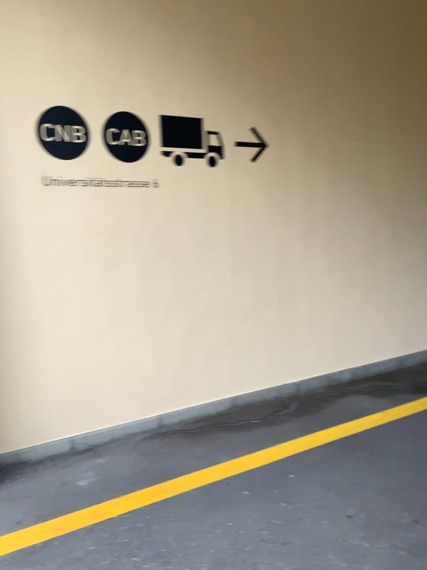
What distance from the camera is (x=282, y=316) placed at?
3869mm

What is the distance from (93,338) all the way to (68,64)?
1.75 metres

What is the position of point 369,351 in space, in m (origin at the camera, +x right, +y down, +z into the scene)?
(1.44, 0.67, 4.35)

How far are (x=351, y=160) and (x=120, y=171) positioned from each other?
2037 millimetres

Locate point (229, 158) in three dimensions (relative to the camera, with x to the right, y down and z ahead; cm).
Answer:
(12, -90, 351)

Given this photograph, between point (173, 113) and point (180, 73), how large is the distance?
28 centimetres

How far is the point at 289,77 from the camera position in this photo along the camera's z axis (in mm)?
3680

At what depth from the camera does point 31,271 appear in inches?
116

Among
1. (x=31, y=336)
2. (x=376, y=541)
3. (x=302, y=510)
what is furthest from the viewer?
(x=31, y=336)

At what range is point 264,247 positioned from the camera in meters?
3.73

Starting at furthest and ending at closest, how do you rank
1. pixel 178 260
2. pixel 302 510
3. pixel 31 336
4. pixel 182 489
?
1. pixel 178 260
2. pixel 31 336
3. pixel 182 489
4. pixel 302 510

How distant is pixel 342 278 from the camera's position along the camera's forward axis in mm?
4129

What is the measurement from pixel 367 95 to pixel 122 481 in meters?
3.55

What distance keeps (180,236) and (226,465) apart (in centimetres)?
156

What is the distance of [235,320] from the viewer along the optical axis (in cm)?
367

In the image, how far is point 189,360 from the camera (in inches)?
139

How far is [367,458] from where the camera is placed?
290cm

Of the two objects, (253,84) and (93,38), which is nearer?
(93,38)

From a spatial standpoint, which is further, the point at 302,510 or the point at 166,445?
the point at 166,445

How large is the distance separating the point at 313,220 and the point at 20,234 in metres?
2.28

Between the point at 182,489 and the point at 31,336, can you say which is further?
the point at 31,336

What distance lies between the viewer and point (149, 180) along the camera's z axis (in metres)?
3.25

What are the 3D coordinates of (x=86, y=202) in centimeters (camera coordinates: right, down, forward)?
(-82, -49, 307)
